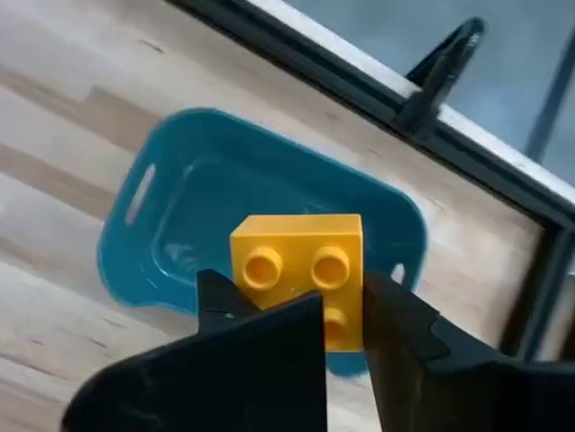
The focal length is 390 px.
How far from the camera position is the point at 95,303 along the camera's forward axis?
0.793 feet

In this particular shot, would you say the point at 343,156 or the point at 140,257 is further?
the point at 343,156

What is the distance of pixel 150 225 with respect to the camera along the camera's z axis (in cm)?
23.9

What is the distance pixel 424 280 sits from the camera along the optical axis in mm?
272

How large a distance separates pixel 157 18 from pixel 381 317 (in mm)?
252

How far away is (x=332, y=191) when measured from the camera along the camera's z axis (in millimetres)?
244

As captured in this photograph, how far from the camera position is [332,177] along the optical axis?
224mm

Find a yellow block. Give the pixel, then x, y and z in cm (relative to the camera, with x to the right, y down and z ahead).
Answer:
[300,273], at (0.4, 1.5, 10.0)

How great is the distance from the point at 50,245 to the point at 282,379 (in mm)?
225

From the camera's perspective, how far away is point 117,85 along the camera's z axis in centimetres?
25.2

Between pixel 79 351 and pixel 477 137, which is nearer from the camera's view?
pixel 79 351

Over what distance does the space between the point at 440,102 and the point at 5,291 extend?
28.2 cm

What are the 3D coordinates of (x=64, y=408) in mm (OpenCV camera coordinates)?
(-128, 111, 236)

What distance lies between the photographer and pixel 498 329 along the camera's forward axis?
27.8cm

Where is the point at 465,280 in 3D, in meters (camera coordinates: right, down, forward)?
(0.133, 0.048, 0.277)

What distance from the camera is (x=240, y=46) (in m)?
0.265

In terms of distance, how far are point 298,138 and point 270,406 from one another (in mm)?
221

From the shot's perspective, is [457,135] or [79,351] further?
[457,135]
